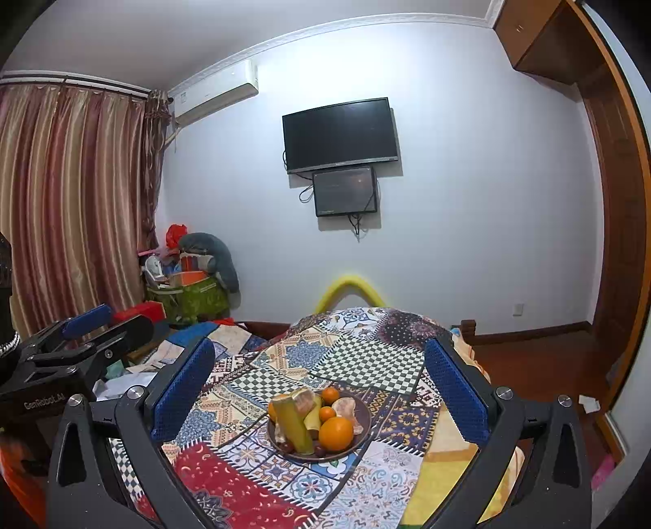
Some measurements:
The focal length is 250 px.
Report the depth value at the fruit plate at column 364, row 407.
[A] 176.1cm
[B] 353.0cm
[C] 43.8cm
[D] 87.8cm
[C]
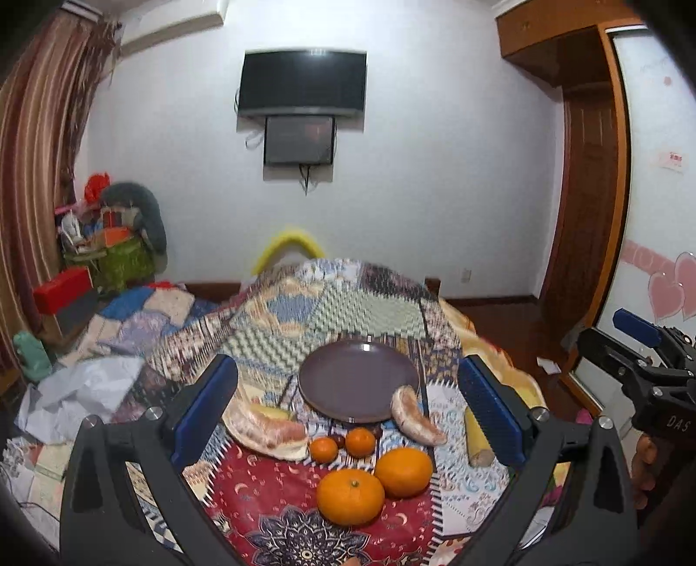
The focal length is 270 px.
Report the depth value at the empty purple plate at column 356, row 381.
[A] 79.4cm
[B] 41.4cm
[B]
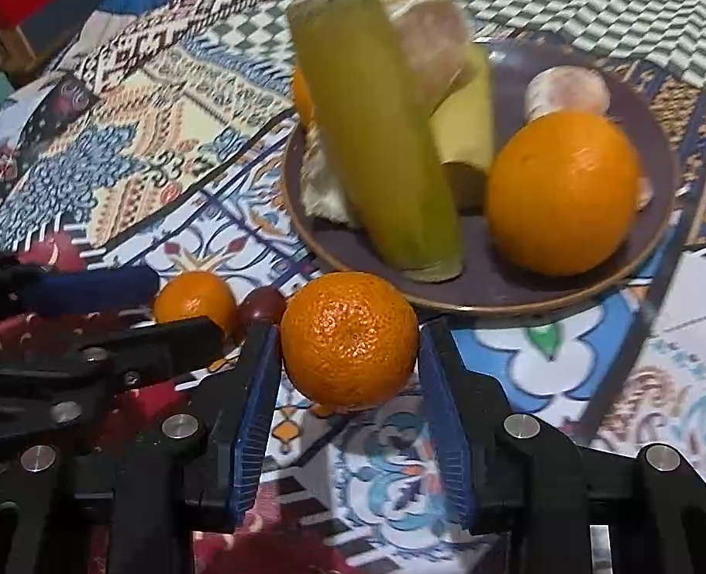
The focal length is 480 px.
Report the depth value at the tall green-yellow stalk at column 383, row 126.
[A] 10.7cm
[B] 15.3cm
[B]
